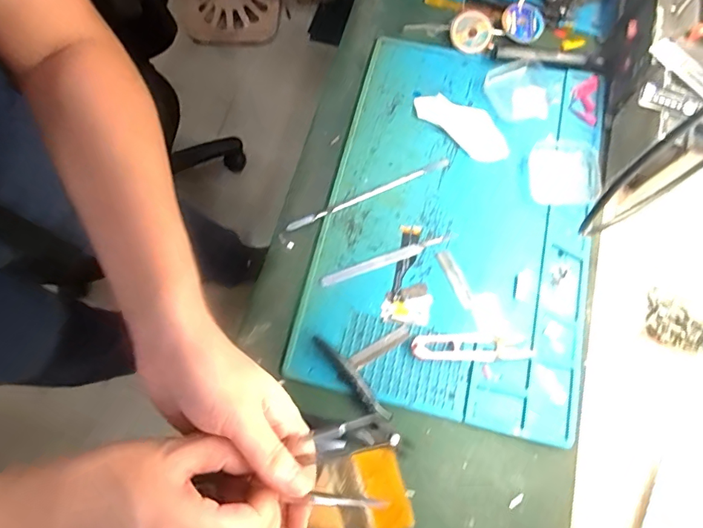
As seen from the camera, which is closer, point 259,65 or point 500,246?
point 500,246

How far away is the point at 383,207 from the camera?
0.437 m

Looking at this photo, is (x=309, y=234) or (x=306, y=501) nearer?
(x=306, y=501)

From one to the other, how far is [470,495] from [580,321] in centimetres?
17.5

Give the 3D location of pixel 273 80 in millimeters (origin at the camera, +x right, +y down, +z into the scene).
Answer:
(-251, -587, 1442)

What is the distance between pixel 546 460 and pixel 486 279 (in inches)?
6.14

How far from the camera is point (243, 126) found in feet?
4.627

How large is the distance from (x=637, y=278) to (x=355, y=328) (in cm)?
26.9

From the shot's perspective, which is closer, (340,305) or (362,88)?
(340,305)

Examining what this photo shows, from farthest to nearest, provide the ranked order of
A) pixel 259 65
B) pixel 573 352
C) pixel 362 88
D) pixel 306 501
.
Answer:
pixel 259 65, pixel 362 88, pixel 573 352, pixel 306 501

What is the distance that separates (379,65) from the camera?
1.609ft

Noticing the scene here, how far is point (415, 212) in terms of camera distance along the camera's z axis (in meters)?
0.437

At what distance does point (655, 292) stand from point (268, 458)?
0.375m

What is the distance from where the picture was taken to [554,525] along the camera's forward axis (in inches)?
13.79

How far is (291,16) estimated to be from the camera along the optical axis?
1.446m

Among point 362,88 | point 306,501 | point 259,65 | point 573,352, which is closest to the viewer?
point 306,501

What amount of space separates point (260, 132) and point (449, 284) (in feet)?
3.779

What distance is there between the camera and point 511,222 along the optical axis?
1.403ft

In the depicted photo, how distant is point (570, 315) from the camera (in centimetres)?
39.8

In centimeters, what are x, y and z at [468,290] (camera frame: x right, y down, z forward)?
(10.6, 2.4, 40.8)

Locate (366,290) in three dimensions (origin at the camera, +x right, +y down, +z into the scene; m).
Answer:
(0.014, 0.024, 0.411)

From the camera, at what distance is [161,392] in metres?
0.273

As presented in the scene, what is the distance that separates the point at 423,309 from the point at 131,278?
0.238 m
